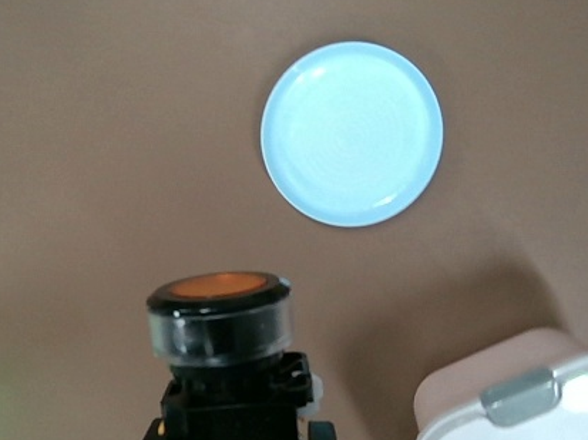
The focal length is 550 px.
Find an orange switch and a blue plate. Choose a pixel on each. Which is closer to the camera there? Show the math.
Orange switch: pixel (229, 405), depth ≈ 13.1 cm
Blue plate: pixel (352, 135), depth ≈ 58.2 cm
Comparison: 13.1 < 58.2
Closer: orange switch
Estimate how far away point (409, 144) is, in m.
0.58
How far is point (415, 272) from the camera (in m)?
0.62
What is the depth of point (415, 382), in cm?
64.9
